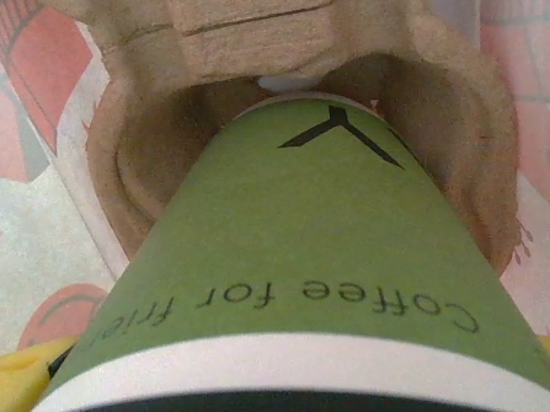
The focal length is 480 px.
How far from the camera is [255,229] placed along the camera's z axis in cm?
7.1

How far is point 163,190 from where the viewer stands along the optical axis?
126 mm

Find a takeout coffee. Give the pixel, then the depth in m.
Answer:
(320, 250), 0.065 m

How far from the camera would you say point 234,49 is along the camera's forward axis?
0.098 metres

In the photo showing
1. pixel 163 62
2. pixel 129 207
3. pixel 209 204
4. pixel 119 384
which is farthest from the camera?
pixel 129 207

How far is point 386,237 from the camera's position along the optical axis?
0.069 meters

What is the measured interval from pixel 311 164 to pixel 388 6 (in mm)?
37

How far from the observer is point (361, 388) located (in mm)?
47

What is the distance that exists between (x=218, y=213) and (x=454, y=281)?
0.037 m

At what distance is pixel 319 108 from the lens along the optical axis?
109 millimetres

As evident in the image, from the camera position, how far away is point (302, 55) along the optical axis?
0.319 ft

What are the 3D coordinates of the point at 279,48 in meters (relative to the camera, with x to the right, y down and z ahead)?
(0.001, -0.032, 0.097)

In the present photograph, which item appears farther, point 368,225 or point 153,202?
point 153,202

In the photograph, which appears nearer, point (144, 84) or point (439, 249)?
point (439, 249)

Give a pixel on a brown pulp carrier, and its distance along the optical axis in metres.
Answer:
(259, 4), 0.091 metres

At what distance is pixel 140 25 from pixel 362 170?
0.054 meters

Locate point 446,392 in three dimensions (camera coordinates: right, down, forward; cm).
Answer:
(1.7, 1.9, 4.8)

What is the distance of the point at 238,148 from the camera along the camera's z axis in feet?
0.327

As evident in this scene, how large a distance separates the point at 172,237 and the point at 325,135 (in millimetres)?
37
